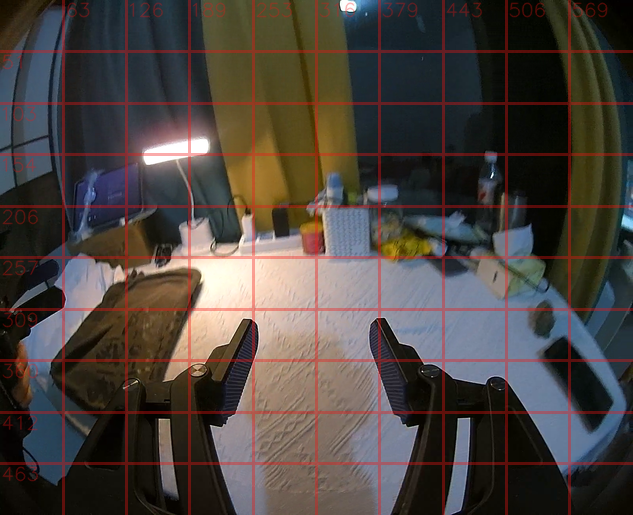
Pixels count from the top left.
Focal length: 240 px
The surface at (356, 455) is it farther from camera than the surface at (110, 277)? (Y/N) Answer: N
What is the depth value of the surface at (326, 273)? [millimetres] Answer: 492 mm
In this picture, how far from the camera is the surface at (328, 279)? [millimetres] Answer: 474 mm
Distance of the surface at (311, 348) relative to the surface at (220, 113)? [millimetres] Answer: 524 mm
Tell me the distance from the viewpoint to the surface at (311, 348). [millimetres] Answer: 324 mm
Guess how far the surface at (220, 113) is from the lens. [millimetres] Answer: 462 mm
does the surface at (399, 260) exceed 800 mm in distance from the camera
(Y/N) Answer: N
